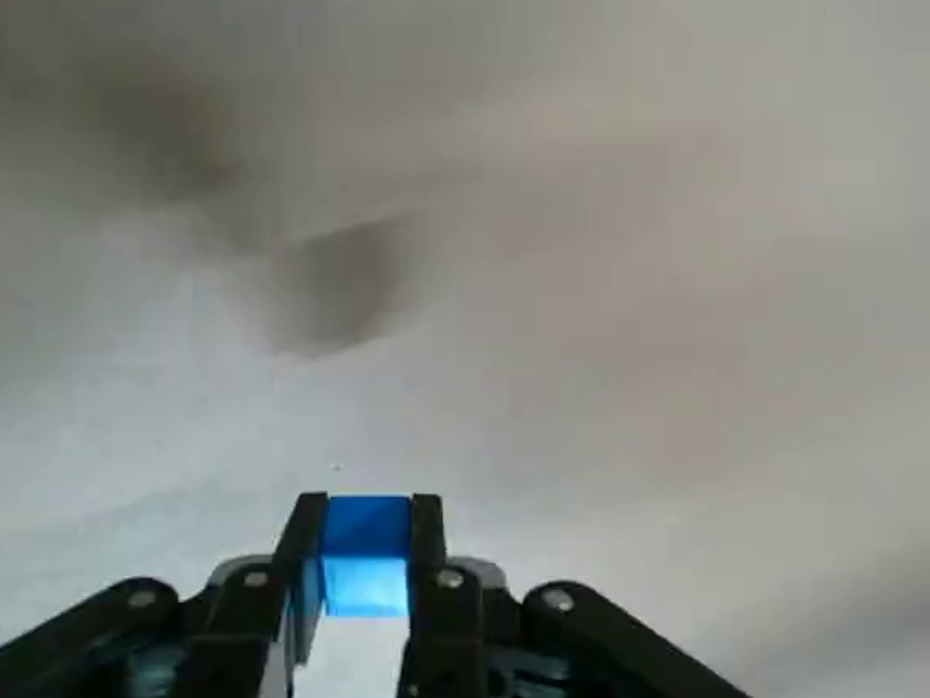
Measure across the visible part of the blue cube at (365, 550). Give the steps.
True size ≈ 2.5 cm
Opposite edges: (365, 497), (365, 616)
Apparent size = 616 - 497 = 119 px
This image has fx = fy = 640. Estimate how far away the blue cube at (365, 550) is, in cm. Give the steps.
Distance = focal length · true size / apparent size = 640 · 2.5 / 119 = 13.4 cm
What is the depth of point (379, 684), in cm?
26.7
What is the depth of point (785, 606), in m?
0.326
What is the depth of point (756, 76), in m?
0.166
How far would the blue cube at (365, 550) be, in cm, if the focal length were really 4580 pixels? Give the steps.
Distance = focal length · true size / apparent size = 4580 · 2.5 / 119 = 96.2 cm
